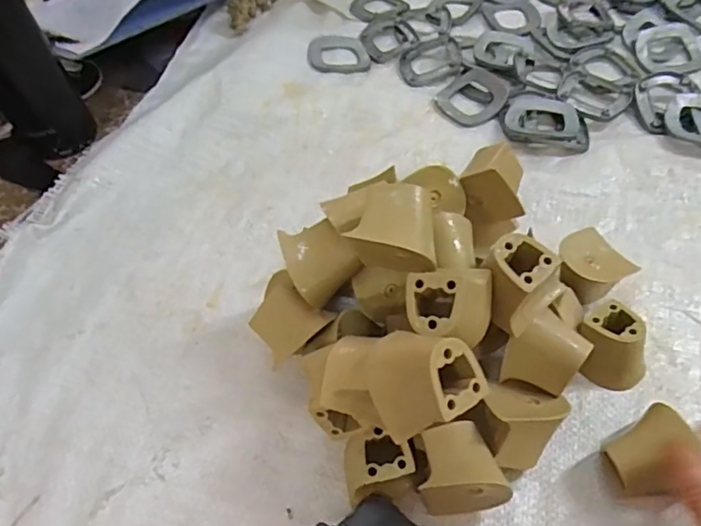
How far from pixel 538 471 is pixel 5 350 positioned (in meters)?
0.357

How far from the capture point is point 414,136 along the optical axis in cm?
50.2

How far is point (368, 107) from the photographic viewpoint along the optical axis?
20.73 inches

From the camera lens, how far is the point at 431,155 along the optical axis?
1.558 ft

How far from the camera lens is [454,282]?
262 mm

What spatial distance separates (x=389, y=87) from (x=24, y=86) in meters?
0.326

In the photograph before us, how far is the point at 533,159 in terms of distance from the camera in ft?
1.512

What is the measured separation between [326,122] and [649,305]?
0.312 metres

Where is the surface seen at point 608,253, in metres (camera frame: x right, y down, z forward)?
(0.172, -0.006, 0.360)

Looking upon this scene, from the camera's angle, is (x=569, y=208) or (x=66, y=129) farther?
(x=66, y=129)

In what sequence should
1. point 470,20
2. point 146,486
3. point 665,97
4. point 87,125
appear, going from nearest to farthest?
point 146,486 → point 665,97 → point 87,125 → point 470,20

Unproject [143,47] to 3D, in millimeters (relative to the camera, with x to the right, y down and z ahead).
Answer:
(-226, -236, 604)

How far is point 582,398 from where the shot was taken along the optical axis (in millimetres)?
335

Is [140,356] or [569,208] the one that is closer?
[140,356]

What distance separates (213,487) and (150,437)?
2.08 inches

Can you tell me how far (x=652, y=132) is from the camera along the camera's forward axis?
0.475 metres

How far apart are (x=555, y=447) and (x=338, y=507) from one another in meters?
0.130

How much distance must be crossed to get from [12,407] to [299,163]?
0.281m

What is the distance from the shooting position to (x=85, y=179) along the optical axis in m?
0.477

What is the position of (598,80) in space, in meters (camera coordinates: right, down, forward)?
(0.236, -0.174, 0.516)

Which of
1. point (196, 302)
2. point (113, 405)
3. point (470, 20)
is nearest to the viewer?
point (113, 405)

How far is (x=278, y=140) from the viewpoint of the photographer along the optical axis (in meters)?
0.501
